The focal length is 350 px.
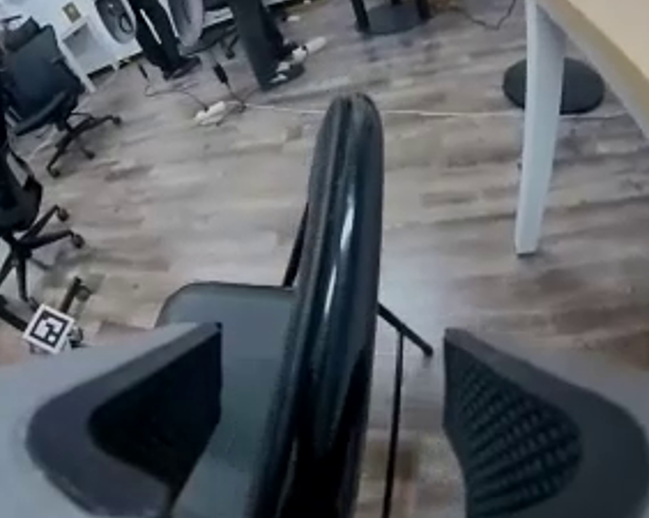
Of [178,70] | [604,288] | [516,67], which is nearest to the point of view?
[604,288]

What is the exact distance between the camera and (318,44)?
6.580 ft

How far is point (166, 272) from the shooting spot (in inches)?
52.13

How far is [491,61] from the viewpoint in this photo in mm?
1395

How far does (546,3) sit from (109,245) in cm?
182.4

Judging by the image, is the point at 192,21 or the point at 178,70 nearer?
the point at 192,21

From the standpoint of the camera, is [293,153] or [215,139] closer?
[293,153]

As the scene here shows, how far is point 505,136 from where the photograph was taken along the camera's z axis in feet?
3.749

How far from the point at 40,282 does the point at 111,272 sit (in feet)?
1.845

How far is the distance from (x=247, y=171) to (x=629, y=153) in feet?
5.013

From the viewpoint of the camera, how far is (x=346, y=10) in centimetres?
227.6

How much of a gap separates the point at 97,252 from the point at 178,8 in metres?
1.304

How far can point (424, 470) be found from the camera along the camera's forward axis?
748 mm

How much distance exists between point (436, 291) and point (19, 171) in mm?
1828

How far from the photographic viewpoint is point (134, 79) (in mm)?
2949

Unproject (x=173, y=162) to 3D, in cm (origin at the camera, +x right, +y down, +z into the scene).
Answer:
(-83.7, -50.4, 176.7)

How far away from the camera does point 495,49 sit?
1437 millimetres

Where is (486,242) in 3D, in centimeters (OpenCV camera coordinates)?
(47.8, -3.2, 97.8)

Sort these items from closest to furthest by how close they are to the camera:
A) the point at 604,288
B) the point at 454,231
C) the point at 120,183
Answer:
the point at 604,288, the point at 454,231, the point at 120,183

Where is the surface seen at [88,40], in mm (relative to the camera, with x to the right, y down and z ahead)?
(-2950, -2493, 3173)

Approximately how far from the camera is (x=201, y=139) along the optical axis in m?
1.814

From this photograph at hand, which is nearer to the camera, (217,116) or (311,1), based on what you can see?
(217,116)

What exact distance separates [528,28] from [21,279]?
2137 millimetres
